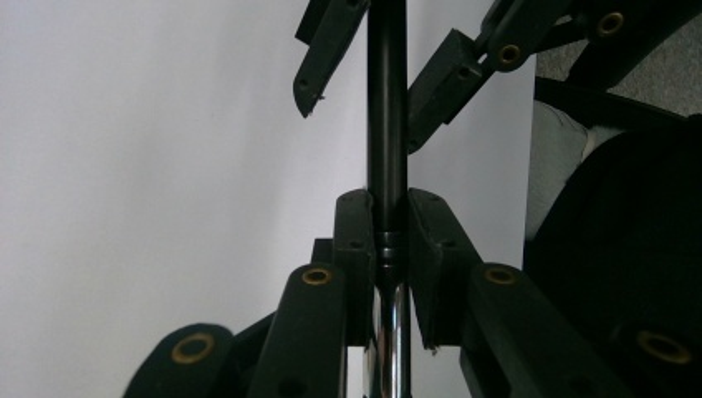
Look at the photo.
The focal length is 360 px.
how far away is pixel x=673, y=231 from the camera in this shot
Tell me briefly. Relative to the camera, pixel x=673, y=231 sits at a depth of 256 mm.
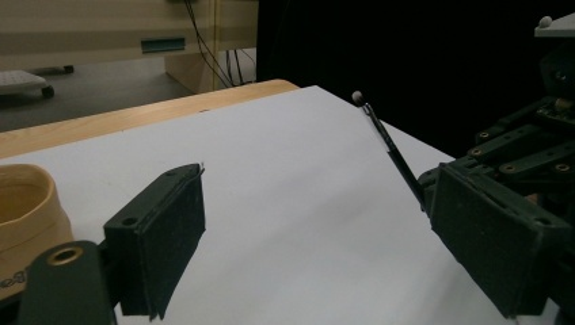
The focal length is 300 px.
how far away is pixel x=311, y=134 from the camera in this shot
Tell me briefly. Relative to the camera, pixel x=311, y=134 sits at a depth of 474 mm.
